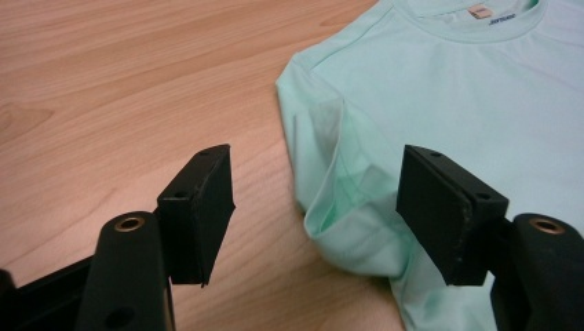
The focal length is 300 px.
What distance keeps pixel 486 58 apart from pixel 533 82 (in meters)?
0.032

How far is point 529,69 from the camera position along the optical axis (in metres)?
0.200

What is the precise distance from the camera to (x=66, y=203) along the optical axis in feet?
0.460

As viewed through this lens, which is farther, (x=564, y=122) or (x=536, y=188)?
(x=564, y=122)

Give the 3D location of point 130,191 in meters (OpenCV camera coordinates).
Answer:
(-0.079, 0.012, 0.145)

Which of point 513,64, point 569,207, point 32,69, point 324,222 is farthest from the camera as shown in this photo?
point 513,64

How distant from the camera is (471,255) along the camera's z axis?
0.234 feet

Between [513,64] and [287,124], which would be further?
[513,64]

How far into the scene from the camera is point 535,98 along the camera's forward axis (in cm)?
18.7

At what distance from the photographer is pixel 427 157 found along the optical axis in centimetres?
8.9

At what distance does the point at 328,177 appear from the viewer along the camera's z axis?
0.132 meters

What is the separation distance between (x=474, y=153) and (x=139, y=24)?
22.6cm

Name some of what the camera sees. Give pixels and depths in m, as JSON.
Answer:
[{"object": "crumpled sleeve", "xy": [345, 200], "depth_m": 0.128}]

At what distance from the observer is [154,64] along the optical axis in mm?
185

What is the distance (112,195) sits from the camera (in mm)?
143

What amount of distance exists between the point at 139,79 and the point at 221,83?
0.049 m

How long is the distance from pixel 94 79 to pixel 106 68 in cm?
1.0

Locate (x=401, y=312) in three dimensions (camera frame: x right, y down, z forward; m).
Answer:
(0.043, 0.058, 0.118)
